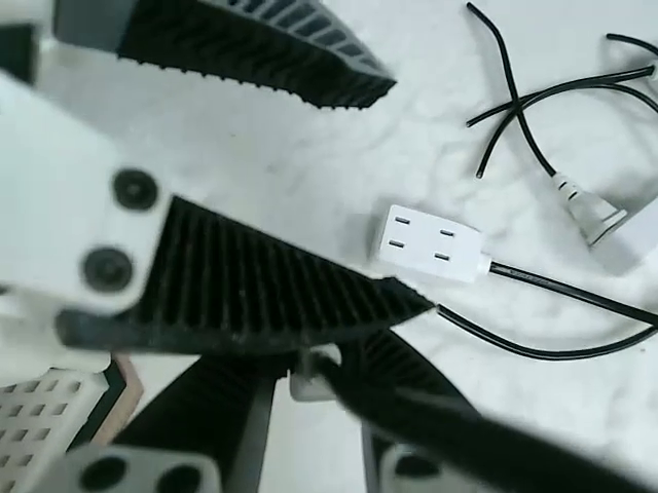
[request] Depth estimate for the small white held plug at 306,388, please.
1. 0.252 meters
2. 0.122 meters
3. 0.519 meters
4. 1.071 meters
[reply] 2
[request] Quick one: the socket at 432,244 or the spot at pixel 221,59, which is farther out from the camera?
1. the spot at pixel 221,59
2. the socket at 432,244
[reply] 2
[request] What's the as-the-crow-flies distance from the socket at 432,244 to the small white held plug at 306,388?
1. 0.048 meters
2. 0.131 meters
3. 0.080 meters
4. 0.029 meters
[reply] 2
